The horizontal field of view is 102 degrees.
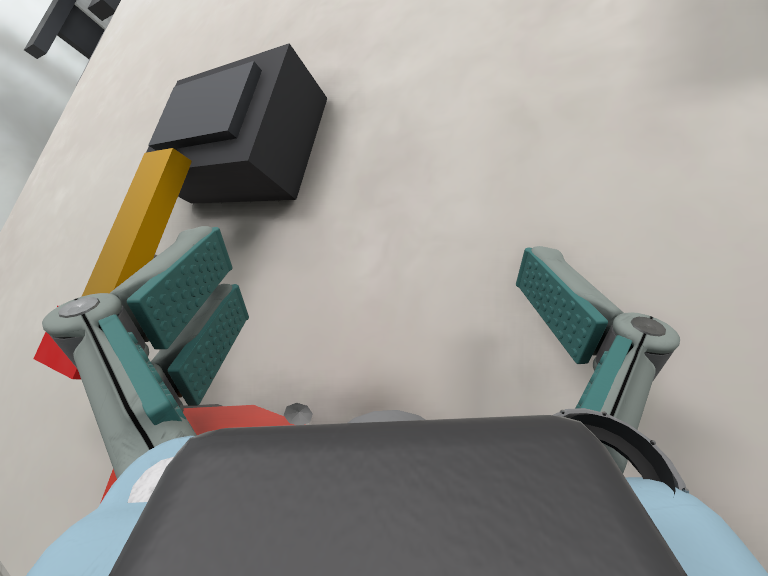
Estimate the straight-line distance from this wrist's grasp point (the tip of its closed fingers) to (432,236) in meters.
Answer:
0.072

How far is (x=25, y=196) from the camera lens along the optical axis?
21.05 inches

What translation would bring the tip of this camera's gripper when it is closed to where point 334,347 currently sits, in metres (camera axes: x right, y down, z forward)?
(-0.029, 0.045, 0.066)

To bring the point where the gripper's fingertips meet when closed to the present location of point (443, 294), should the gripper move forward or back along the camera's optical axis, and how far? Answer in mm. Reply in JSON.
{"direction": "forward", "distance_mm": 46}

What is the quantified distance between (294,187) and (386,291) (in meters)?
0.123

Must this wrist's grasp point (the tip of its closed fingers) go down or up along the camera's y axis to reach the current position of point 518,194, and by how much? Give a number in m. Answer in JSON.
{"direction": "up", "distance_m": 0.046}

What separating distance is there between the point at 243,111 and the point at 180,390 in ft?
0.677

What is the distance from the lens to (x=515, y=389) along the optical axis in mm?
150

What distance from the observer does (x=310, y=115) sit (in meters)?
0.257

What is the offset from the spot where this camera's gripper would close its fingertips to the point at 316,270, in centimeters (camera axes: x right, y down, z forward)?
(-4.6, -0.5, 9.0)

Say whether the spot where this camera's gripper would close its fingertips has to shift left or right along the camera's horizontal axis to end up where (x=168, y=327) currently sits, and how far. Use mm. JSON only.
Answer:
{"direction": "left", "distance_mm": 60}

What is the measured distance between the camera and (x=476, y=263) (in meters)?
0.176

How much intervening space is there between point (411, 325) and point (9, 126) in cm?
333.1

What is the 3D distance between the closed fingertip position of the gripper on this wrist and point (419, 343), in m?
0.062

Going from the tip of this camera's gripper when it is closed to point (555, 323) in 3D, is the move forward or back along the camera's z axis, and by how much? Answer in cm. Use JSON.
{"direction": "back", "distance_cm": 2.4}

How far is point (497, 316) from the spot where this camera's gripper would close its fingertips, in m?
0.072

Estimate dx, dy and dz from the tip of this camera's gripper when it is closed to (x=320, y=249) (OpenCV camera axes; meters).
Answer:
(-0.044, -0.021, 0.094)

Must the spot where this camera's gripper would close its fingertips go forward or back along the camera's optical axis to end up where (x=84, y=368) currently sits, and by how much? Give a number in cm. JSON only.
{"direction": "back", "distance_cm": 6.6}

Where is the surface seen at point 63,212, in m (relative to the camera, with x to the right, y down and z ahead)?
(-0.458, -0.108, 0.445)

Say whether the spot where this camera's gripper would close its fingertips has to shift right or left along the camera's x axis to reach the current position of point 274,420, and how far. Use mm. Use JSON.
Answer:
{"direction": "left", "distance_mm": 48}
